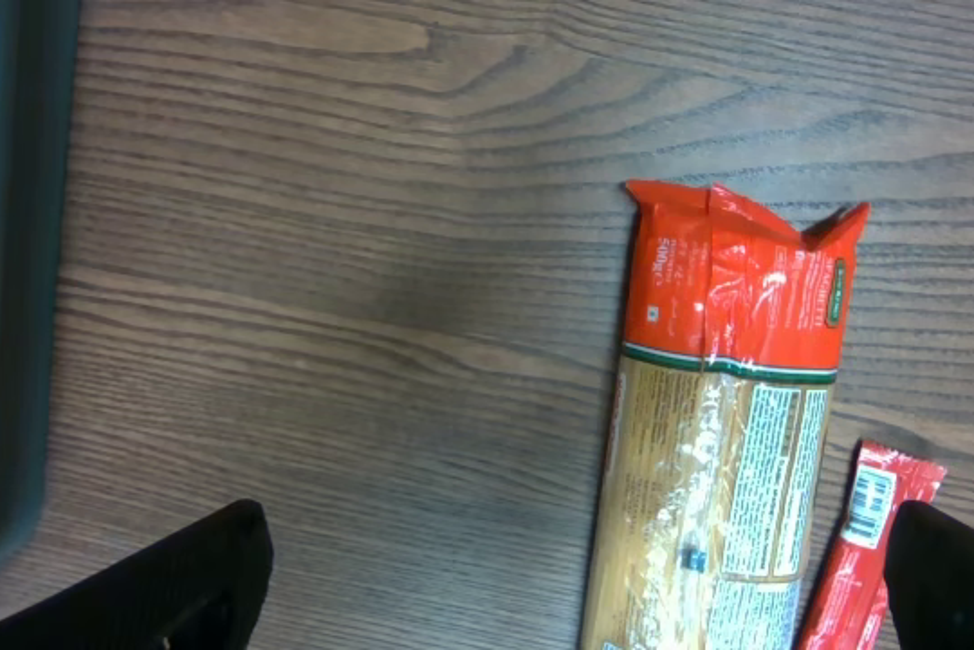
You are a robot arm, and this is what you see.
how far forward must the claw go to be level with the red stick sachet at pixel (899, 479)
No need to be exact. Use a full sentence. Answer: In the gripper's forward direction, the gap from the tips to the red stick sachet at pixel (899, 479) measures 12 cm.
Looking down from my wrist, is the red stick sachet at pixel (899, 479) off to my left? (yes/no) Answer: no
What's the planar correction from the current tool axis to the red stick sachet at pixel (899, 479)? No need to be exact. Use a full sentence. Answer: The gripper should go 14 cm to the right and 9 cm down.
